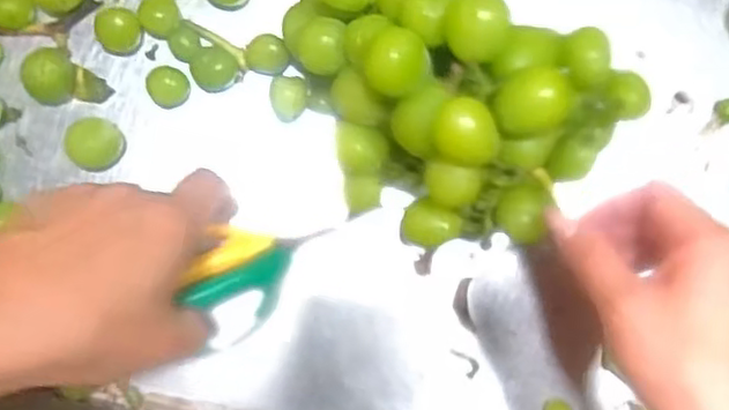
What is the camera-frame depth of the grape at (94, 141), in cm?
38.5
